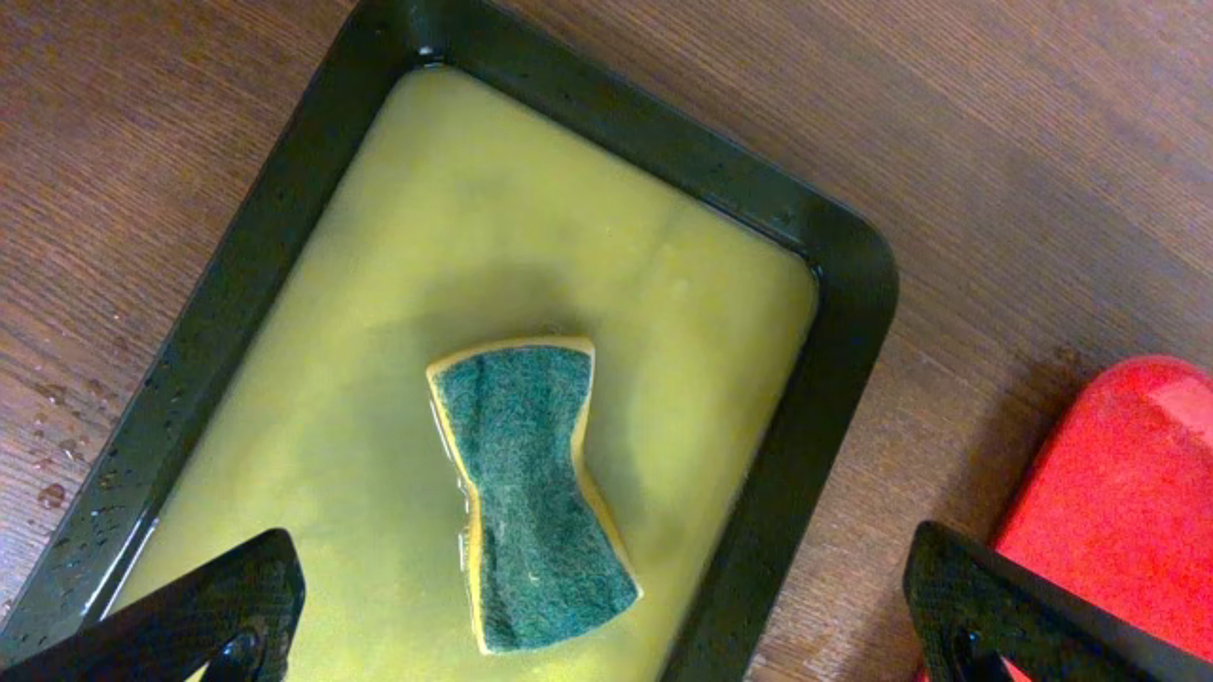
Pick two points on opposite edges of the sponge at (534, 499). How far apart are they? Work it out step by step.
True size ≈ 9.2 cm
Endpoints: (504, 341), (562, 639)
Apparent size = sqrt((562 - 504)^2 + (639 - 341)^2) = 304 px
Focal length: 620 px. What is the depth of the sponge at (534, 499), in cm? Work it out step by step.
Depth = focal length * true size / apparent size = 620 * 9.2 / 304 = 18.8 cm
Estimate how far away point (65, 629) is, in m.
0.17
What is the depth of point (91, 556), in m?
0.17
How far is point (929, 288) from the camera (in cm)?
25.4
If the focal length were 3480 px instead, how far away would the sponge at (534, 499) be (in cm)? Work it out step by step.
Depth = focal length * true size / apparent size = 3480 * 9.2 / 304 = 105.3 cm
